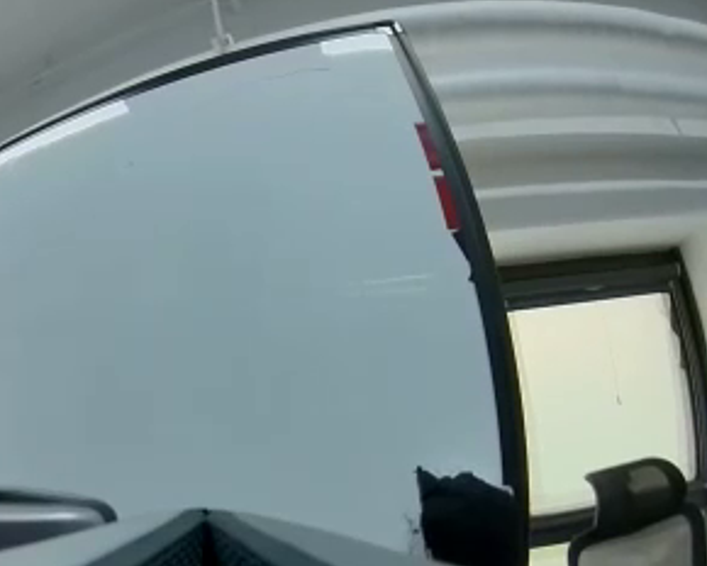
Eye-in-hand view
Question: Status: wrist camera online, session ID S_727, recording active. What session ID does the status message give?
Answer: S_727

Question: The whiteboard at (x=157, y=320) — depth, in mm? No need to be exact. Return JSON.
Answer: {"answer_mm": 322}

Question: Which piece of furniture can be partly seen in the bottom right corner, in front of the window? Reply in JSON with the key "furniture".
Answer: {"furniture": "chair"}

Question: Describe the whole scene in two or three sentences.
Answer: A large, pale board with a dark frame fills most of the view, with bits of red along its right side and a black, ragged-edged shape near its lower right corner. To the right is a window with a pale yellowish covering, and the top of a mesh-backed chair shows in front of it. The wall and ceiling above are light grey and white.

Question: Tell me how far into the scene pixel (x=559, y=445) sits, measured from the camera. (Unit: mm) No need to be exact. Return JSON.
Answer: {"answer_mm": 1498}

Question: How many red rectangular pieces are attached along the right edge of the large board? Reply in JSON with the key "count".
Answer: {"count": 2}

